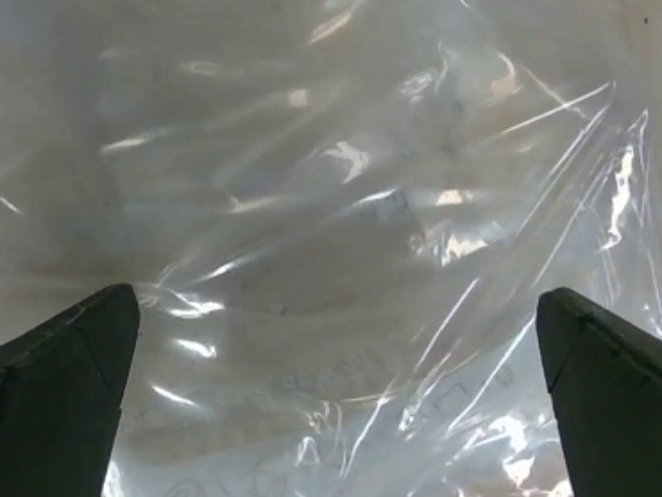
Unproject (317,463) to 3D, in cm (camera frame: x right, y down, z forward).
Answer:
(-0.4, 5.8, 19.0)

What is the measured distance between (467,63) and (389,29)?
0.022 metres

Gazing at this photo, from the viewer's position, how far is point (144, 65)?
0.468 feet

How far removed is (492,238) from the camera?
0.183 m

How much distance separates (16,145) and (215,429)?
0.083m

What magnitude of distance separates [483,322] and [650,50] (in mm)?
84

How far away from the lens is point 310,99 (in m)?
0.156

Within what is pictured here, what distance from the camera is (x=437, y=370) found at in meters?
0.192

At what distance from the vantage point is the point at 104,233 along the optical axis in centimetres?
15.2

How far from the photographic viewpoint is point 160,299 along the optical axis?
0.161 metres

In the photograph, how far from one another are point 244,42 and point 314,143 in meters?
0.028

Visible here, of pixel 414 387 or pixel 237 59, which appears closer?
pixel 237 59

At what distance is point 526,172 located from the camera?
179 mm

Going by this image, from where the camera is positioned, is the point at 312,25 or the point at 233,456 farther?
the point at 233,456

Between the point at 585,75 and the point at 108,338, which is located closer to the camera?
the point at 108,338

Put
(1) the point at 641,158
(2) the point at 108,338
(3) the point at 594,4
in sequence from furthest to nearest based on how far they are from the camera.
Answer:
(1) the point at 641,158
(3) the point at 594,4
(2) the point at 108,338

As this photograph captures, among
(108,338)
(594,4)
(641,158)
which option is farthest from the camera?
(641,158)

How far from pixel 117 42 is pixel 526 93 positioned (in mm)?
97

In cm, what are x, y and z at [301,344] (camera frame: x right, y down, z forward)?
(-0.7, 2.4, 17.6)

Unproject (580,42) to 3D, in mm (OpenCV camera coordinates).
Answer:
(62, -52, 171)

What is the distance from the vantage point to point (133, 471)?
0.174m

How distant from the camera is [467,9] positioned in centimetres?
16.0

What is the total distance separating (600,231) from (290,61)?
0.328 feet
